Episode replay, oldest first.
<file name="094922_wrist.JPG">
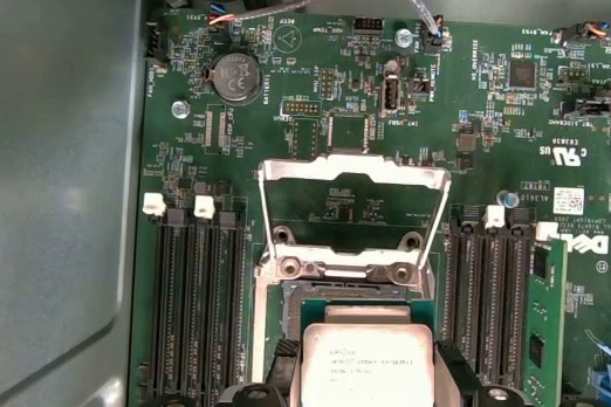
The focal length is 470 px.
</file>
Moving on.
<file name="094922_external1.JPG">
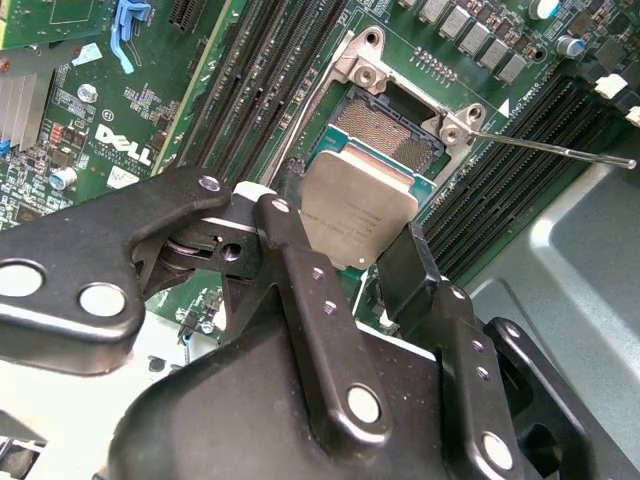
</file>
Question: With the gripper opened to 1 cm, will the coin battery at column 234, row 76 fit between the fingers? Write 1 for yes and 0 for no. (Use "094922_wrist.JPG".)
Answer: 0

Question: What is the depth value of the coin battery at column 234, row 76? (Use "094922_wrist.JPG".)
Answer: 19.4 cm

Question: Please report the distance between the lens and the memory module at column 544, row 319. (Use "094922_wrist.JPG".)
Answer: 17.6 cm

